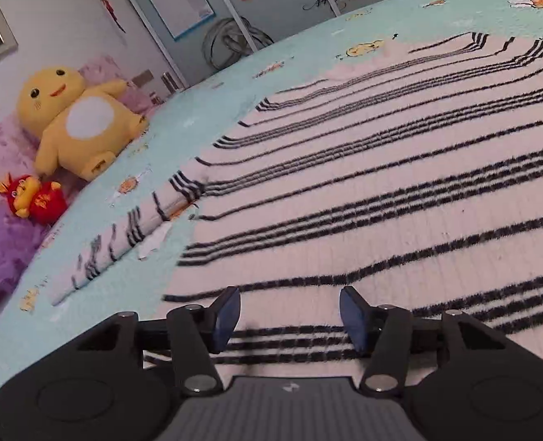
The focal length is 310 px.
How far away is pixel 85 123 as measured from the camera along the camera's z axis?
103.9 centimetres

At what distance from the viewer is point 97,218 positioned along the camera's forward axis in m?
0.568

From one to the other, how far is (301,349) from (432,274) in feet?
0.228

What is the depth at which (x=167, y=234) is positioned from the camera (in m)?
0.330

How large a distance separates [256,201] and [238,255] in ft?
0.189

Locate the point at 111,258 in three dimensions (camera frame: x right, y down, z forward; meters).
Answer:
(-0.214, 0.050, 0.369)

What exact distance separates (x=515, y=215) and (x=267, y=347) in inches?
5.52

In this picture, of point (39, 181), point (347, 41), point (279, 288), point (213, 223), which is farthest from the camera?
point (39, 181)

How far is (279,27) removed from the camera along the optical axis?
76.27 inches

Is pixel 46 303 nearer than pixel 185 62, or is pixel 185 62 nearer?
pixel 46 303

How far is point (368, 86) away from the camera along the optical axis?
0.320 metres

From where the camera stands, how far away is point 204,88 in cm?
116.5

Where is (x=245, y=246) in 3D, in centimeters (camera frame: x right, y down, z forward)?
(-1.8, 1.8, 21.5)

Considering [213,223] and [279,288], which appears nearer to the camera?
[279,288]

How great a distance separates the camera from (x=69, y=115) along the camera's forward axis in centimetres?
101.0

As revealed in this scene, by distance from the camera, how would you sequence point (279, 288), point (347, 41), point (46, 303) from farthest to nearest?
point (347, 41) → point (46, 303) → point (279, 288)

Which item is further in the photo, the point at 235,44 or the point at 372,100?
the point at 235,44

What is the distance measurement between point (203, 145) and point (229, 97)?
0.281 meters

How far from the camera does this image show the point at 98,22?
157.9 centimetres

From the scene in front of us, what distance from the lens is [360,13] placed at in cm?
91.5

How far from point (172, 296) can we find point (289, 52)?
841 millimetres

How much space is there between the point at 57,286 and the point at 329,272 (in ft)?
1.563

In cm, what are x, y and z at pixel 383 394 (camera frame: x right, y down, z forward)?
(2.2, 3.5, 5.1)
